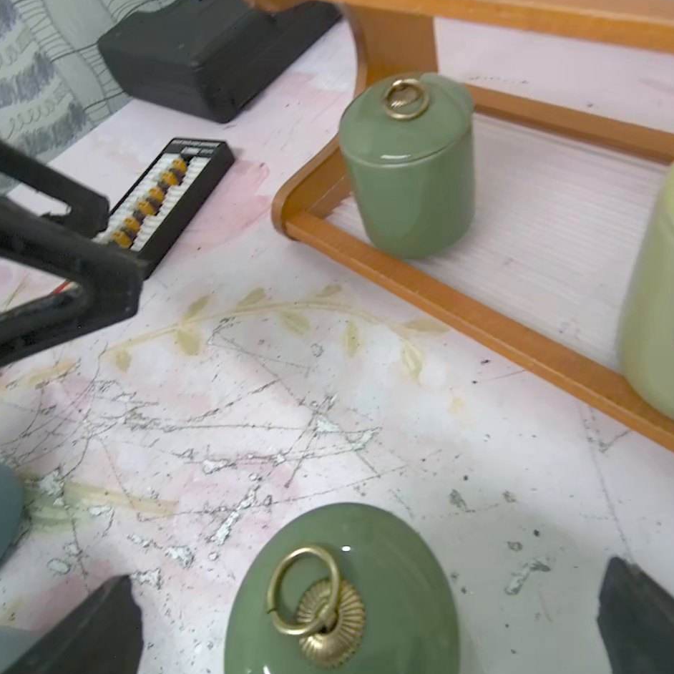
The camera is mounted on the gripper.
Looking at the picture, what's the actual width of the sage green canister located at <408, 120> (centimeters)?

Measured across, the sage green canister located at <408, 120> comes to 7.0 centimetres.

